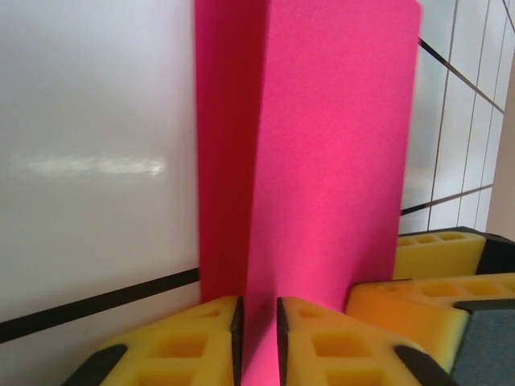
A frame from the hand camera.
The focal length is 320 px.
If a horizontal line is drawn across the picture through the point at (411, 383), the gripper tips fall above it.
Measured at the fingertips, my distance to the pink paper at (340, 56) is 7.9cm.
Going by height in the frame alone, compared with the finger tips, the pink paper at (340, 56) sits higher.
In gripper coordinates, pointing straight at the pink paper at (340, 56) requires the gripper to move up.
